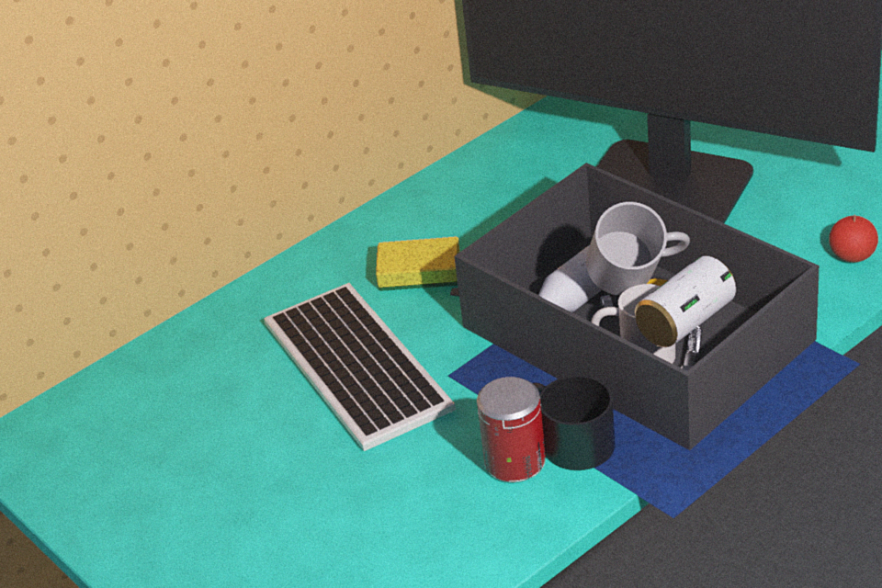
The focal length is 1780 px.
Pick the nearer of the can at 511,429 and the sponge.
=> That would be the can.
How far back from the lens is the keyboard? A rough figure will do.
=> Its depth is about 2.3 m.
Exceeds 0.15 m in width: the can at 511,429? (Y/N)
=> N
